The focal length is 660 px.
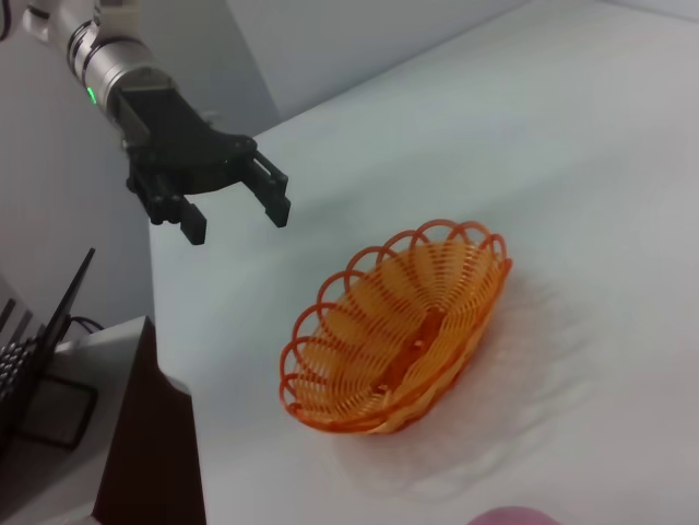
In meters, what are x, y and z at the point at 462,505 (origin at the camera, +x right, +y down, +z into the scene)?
(0.052, 0.118, 0.326)

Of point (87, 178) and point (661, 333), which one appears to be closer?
point (661, 333)

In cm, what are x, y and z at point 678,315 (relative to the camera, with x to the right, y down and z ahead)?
(17.8, 2.8, 36.9)

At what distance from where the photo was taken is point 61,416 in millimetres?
885

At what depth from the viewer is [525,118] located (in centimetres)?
61.4

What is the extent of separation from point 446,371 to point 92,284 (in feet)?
3.375

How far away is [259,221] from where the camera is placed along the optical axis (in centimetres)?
65.3

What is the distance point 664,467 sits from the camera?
0.997 ft

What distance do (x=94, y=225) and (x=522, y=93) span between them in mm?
821

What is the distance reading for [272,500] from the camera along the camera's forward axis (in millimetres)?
373

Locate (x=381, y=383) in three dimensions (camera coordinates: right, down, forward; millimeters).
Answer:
(15, 74, 413)

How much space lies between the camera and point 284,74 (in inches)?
32.97

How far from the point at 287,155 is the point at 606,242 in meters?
0.415

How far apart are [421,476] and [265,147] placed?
54.2 cm

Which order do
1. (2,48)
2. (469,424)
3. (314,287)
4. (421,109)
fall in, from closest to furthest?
1. (469,424)
2. (314,287)
3. (421,109)
4. (2,48)

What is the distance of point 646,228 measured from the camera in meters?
0.436

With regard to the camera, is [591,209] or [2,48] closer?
[591,209]

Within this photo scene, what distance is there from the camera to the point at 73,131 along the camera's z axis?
3.607ft

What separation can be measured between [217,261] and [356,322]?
0.721 ft

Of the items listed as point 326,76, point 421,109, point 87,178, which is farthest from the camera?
point 87,178

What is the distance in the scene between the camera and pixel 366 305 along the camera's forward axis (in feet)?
1.483

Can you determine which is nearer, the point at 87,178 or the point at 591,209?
the point at 591,209

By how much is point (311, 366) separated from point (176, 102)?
20.7cm
